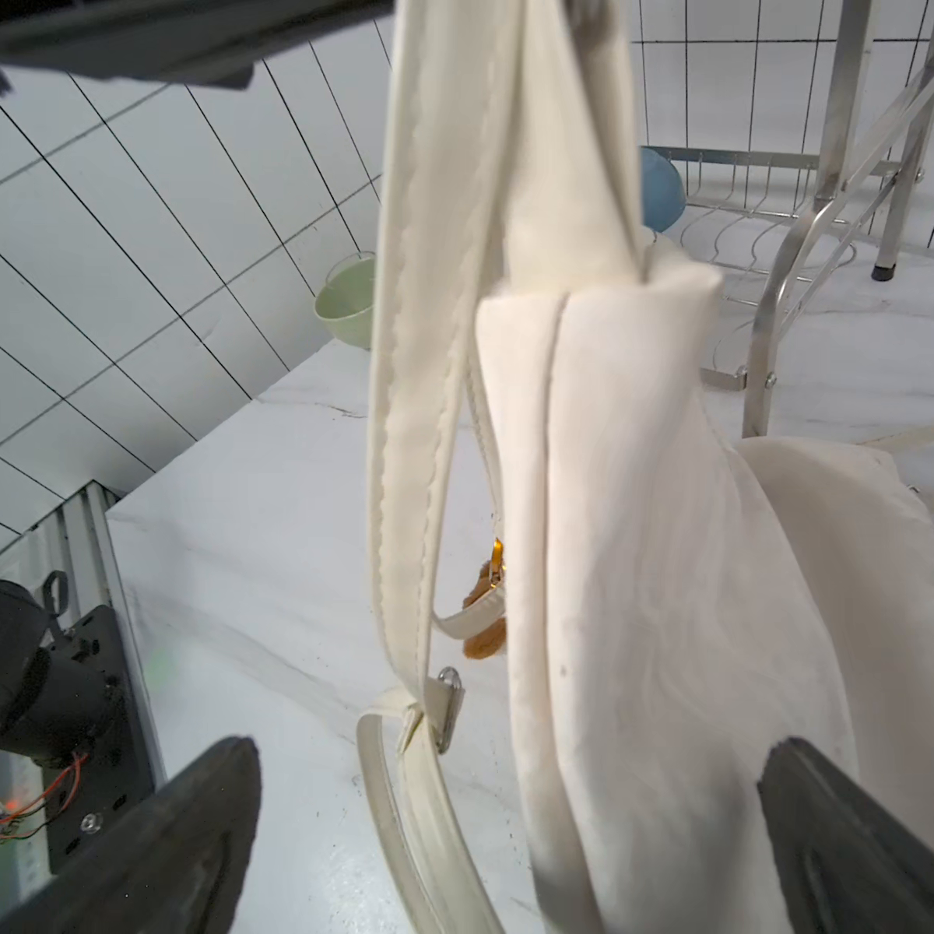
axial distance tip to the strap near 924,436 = 26 cm
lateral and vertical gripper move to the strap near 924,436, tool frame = right 27 cm, then down 5 cm
